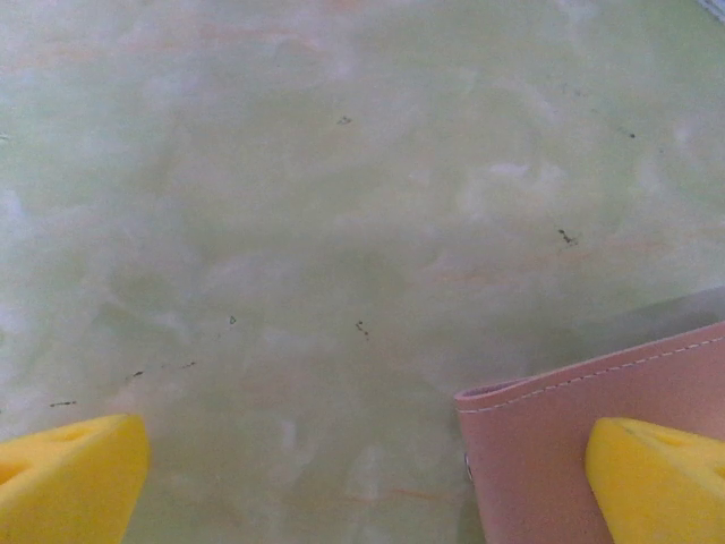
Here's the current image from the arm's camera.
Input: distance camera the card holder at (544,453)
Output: Close to 9.4 centimeters.
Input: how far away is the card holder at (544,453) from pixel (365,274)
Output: ~5.4 centimeters
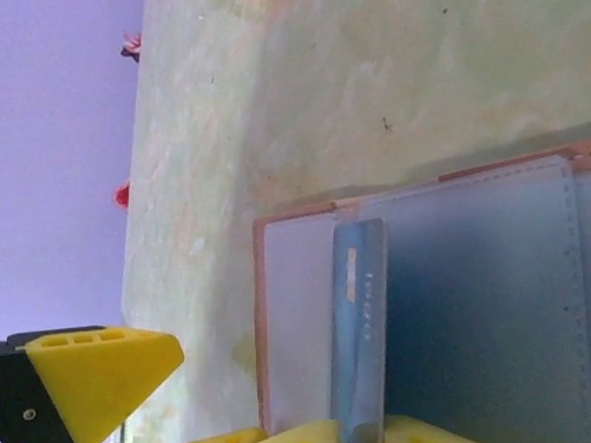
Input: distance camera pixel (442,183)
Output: Close to 11.0 centimeters.
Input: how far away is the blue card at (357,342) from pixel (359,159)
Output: ~5.9 centimeters
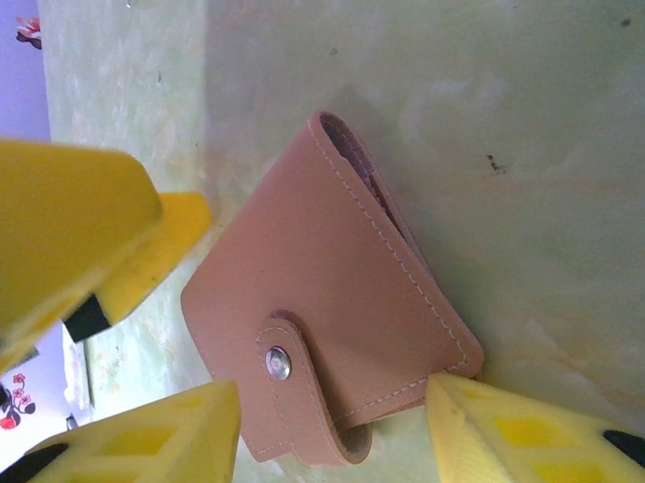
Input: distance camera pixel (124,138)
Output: Close to 24.9 centimeters.
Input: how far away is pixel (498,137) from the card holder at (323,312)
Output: ~5.9 centimeters
